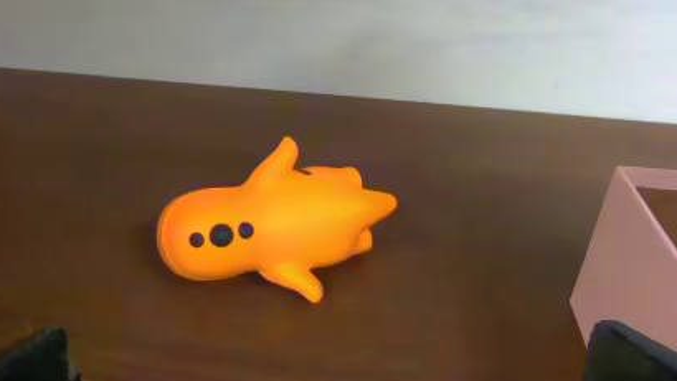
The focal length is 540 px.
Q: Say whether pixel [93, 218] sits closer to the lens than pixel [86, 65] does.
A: yes
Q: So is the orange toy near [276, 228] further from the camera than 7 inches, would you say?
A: yes
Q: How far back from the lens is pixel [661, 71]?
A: around 22.0 inches
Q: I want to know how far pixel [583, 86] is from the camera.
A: around 22.8 inches
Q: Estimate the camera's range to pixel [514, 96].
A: around 23.5 inches
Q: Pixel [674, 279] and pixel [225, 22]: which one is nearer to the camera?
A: pixel [674, 279]
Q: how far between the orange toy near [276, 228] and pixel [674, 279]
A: around 8.0 inches
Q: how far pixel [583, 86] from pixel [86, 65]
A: around 23.0 inches
